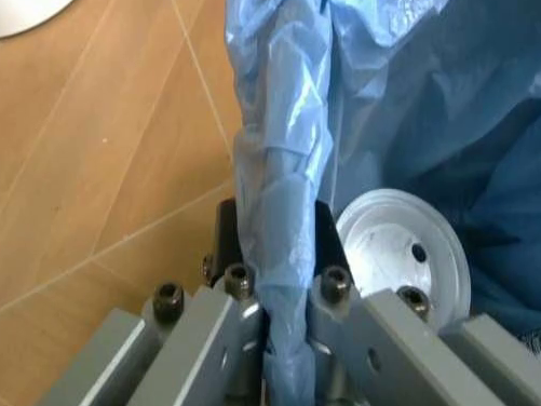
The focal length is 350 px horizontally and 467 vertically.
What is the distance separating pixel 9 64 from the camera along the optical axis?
49.4 centimetres

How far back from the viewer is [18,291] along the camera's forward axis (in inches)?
15.69

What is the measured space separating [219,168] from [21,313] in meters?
0.276

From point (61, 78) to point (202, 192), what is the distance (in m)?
0.264

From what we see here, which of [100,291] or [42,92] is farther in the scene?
[42,92]

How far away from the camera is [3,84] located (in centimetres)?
48.3

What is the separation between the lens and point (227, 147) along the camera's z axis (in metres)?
0.468

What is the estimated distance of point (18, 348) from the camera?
1.249 feet

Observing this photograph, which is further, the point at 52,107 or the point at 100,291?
the point at 52,107

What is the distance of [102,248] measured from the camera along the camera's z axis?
420mm

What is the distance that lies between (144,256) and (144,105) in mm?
169

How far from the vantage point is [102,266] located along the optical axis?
1.356ft

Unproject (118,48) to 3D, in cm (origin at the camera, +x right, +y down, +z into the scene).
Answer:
(-23.5, -17.9, 51.2)

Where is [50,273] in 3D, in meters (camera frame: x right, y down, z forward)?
(-0.273, 0.066, 0.407)

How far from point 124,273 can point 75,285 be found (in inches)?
2.41

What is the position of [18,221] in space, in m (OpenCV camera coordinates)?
(-0.329, 0.019, 0.424)

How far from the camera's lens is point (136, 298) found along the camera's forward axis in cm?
40.5

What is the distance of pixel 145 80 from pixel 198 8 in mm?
127

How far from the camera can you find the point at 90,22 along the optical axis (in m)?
0.525

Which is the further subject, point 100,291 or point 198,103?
point 198,103

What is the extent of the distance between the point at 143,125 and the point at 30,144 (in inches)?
6.29
